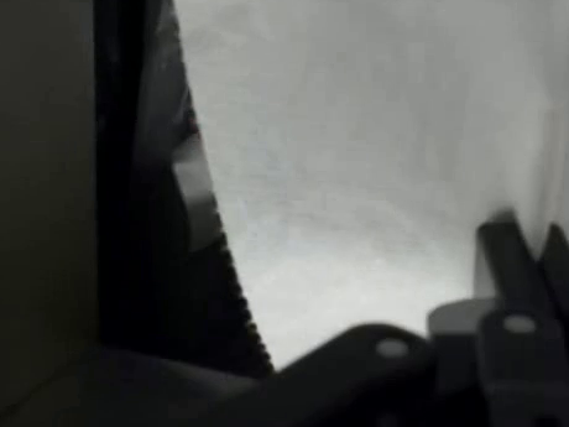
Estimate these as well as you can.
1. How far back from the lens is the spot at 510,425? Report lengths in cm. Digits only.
9.6
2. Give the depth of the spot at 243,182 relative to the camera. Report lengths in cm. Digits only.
17.7
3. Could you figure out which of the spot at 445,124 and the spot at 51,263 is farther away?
spot at 51,263
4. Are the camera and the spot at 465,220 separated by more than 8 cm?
yes
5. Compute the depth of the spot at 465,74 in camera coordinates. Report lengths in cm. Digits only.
15.7
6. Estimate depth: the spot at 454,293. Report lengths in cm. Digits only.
17.2
